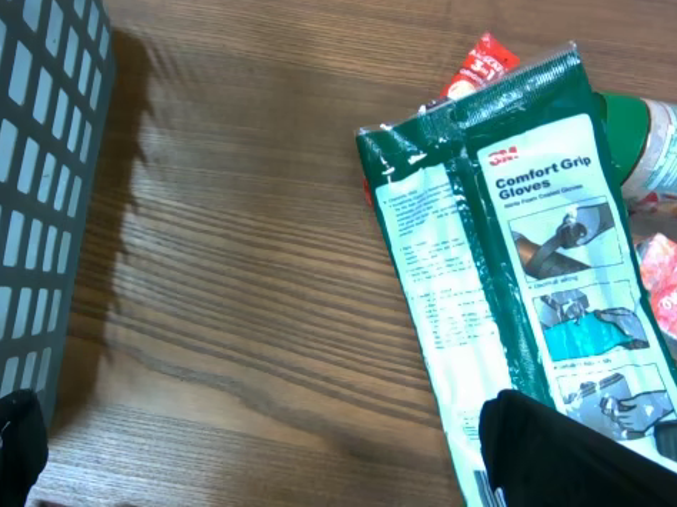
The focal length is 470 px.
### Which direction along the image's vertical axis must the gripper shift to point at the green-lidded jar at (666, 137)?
Up.

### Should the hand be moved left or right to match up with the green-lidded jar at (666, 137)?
Right.

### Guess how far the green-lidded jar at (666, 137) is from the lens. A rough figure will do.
About 26 centimetres.

